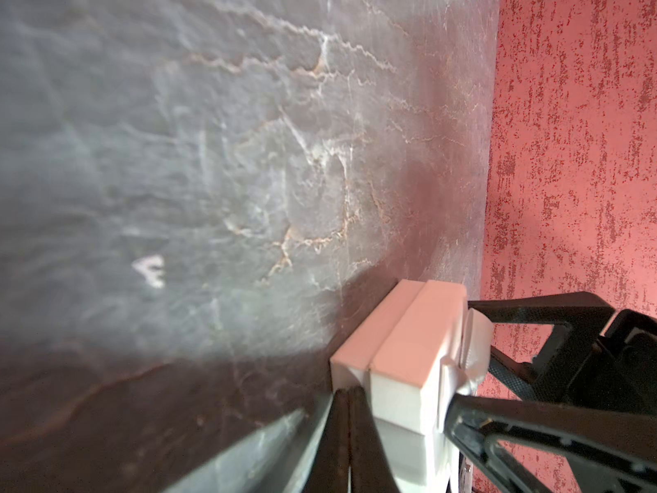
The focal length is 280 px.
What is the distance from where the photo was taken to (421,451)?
85 mm

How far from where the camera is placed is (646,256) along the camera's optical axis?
412mm

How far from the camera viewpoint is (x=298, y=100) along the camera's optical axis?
7.8 centimetres

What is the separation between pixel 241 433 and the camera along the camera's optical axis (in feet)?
0.229

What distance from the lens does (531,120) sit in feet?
1.604

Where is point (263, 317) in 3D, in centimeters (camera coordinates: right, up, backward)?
(-1.6, -1.7, -7.3)

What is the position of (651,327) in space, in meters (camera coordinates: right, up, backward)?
(0.170, -0.040, -0.132)

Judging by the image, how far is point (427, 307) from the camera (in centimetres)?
11.5

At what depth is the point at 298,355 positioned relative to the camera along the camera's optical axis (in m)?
0.086

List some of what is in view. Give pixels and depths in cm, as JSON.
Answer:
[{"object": "lid", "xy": [415, 341], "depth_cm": 9.7}]

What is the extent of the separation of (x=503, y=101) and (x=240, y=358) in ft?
2.106

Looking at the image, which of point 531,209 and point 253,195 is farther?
point 531,209

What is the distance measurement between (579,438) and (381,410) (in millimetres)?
56

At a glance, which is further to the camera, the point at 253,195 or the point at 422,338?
the point at 422,338

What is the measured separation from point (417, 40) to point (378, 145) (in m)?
0.080

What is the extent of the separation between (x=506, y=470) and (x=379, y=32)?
6.28 inches

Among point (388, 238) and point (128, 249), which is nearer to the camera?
point (128, 249)

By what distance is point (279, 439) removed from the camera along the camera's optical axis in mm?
81
